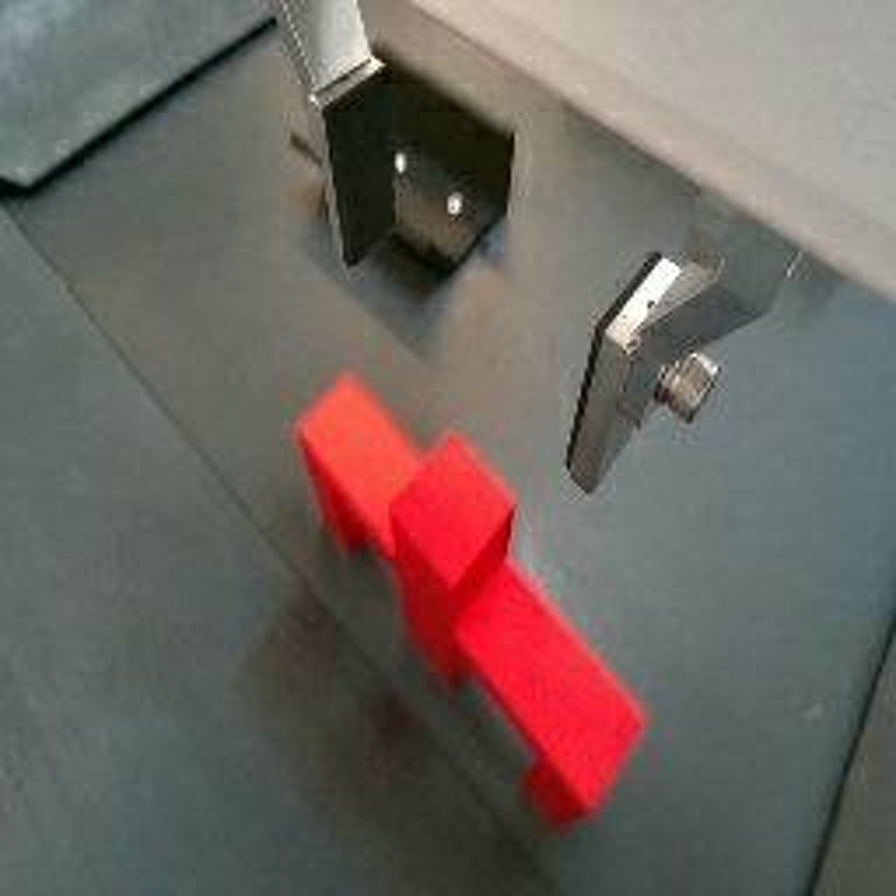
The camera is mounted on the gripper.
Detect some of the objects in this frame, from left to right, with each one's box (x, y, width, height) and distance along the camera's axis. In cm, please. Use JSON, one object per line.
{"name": "red plastic block", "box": [294, 374, 130, 186], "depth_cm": 22.5}
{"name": "black metal bracket", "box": [374, 49, 140, 224], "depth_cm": 37.9}
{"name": "red plastic block", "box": [392, 434, 122, 248], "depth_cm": 17.7}
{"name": "red plastic block", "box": [455, 564, 189, 262], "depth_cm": 18.3}

